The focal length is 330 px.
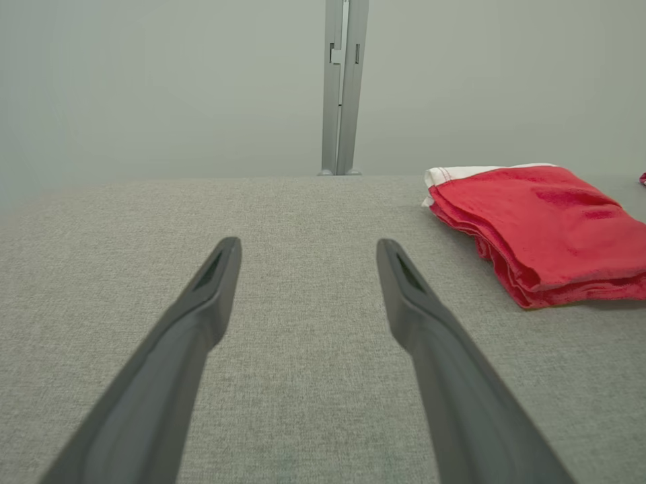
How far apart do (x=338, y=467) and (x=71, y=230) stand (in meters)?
0.330

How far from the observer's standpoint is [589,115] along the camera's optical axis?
766 mm

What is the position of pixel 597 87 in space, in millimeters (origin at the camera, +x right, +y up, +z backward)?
(606, 342, -728)

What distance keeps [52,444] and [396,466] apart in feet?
0.590

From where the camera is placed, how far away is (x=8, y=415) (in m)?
0.169

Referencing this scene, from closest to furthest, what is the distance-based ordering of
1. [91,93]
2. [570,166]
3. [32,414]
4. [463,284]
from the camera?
[32,414]
[463,284]
[91,93]
[570,166]

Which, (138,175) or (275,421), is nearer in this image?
(275,421)

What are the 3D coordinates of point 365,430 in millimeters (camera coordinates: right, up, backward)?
(23, -100, -178)

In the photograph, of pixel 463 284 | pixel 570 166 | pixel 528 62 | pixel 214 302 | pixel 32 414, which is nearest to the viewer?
pixel 214 302

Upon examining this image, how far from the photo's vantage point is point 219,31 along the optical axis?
0.582m

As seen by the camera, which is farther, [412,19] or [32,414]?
[412,19]

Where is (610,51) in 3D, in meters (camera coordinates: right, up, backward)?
(0.605, 0.401, -0.686)

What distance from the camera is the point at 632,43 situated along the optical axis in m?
0.680

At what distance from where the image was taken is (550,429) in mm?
183

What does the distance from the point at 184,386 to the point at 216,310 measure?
0.020m

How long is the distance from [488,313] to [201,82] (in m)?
0.646

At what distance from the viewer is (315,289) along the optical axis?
0.253 metres

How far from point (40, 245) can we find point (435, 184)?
0.392 m

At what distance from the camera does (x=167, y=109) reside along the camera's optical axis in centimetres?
64.9

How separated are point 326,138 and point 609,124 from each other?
67.1 cm

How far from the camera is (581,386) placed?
0.665ft

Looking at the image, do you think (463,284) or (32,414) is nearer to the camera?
(32,414)

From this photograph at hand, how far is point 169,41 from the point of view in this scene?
579 millimetres
